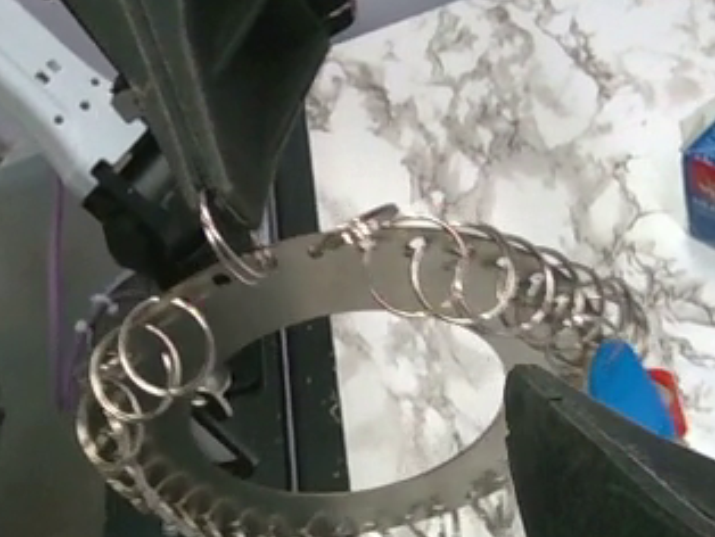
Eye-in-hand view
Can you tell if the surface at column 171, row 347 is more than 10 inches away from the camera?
No
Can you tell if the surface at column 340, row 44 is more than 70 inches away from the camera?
No
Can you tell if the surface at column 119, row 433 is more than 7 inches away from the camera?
Yes
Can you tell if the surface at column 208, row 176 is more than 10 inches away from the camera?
No
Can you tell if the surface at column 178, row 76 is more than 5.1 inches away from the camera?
Yes
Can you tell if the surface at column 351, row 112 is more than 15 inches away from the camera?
Yes
